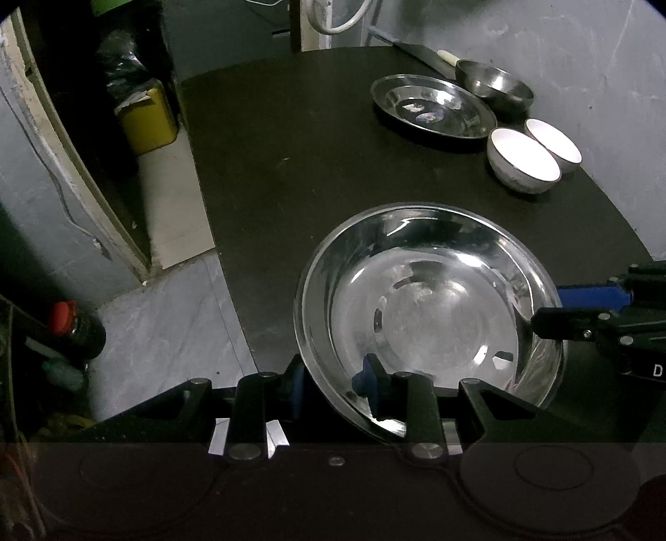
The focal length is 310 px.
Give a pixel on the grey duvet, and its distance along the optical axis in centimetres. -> This photo doesn't show any grey duvet.
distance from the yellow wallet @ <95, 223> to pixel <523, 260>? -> I don't see the yellow wallet anywhere in the frame.
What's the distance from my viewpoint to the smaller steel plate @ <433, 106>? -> 34.7 centimeters.
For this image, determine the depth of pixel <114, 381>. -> 84.9 centimeters.
